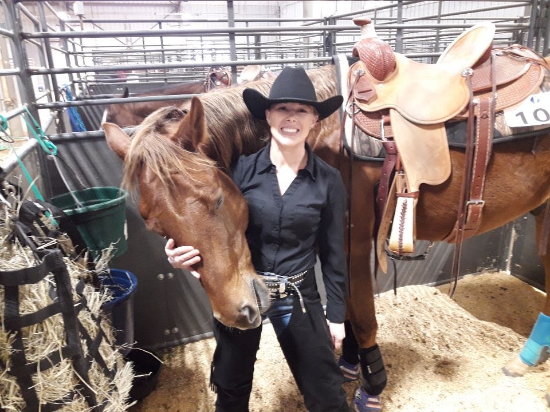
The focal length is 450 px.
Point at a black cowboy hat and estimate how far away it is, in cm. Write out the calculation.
Position in the image: (291, 93)
Endpoints: (242, 94), (343, 98)
Span in the image = √((343 − 242)² + (98 − 94)²) = 101 px
True span ≈ 30.7 cm
Depth = focal length × true span / span in the image = 450 × 30.7 / 101 = 136.8 cm
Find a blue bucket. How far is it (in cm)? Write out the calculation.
Position in the image: (121, 305)
Endpoints: (117, 269), (125, 353)
Span in the image = √((125 − 117)² + (353 − 269)²) = 84 px
True span ≈ 33.3 cm
Depth = focal length × true span / span in the image = 450 × 33.3 / 84 = 178.4 cm
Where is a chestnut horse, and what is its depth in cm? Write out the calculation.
Position in the image: (193, 209)
Endpoints: (145, 120), (259, 324)
Span in the image = √((259 − 145)² + (324 − 120)²) = 234 px
True span ≈ 67.5 cm
Depth = focal length × true span / span in the image = 450 × 67.5 / 234 = 129.8 cm
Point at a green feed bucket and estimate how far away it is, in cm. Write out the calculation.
Position in the image: (97, 217)
Endpoints: (73, 191), (126, 248)
Span in the image = √((126 − 73)² + (248 − 191)²) = 78 px
True span ≈ 29.2 cm
Depth = focal length × true span / span in the image = 450 × 29.2 / 78 = 168.5 cm
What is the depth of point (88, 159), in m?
2.022
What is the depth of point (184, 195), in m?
1.278
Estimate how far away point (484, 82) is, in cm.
165.0
